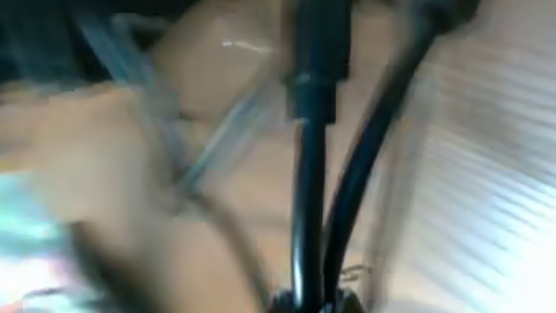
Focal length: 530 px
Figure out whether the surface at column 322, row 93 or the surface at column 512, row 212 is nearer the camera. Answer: The surface at column 322, row 93
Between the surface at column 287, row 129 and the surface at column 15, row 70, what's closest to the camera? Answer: The surface at column 15, row 70
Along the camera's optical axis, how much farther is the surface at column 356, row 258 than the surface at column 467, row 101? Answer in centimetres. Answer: 6.5cm
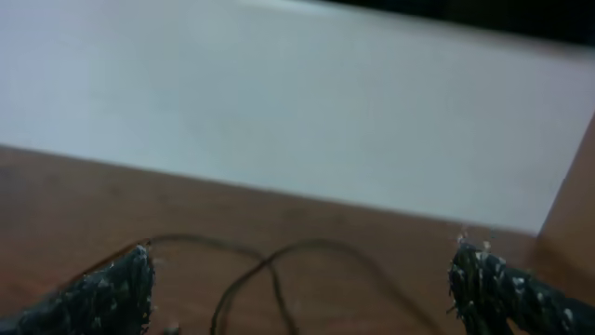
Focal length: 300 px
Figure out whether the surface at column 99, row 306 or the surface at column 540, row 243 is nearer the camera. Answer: The surface at column 99, row 306
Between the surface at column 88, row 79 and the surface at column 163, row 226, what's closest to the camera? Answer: The surface at column 163, row 226
